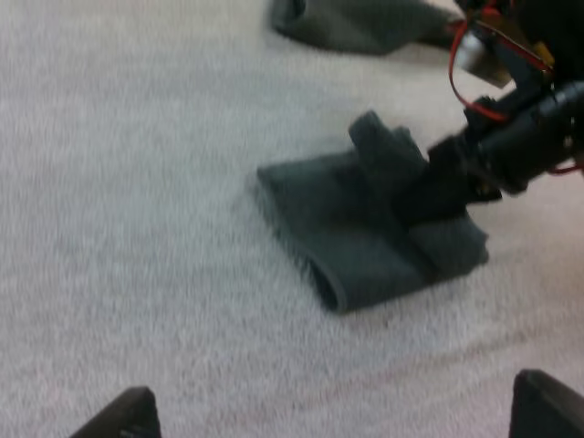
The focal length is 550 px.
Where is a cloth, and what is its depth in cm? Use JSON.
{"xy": [339, 224], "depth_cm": 41.7}
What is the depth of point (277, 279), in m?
0.373
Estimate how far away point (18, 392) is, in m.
0.277
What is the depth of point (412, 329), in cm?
39.5
